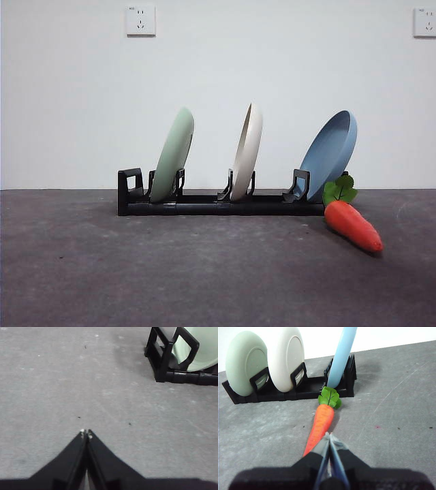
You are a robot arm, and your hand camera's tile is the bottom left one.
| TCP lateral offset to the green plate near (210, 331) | Right: 24 cm |
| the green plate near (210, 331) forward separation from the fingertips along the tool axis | 33 cm |
